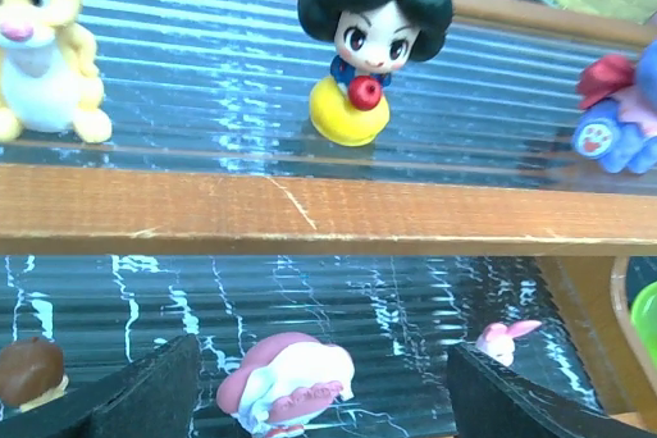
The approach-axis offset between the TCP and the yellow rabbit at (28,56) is 27 mm.
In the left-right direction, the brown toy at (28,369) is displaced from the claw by 105 mm left.
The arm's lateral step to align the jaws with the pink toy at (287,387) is 15 mm left.
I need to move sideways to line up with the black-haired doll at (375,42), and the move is 13 mm right.
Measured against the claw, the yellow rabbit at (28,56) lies left.
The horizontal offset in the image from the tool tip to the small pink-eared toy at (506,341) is 88 mm right.
